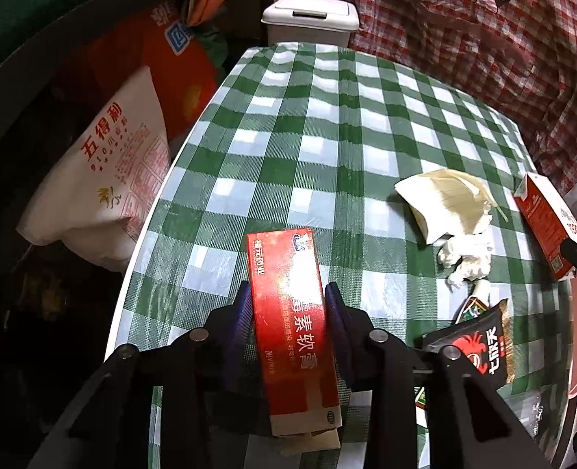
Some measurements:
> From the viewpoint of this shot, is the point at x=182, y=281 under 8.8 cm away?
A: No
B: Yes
A
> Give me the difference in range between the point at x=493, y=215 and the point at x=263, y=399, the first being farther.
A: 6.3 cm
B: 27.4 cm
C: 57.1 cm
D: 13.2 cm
A
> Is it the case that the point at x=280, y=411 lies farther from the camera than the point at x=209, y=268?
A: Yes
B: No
B
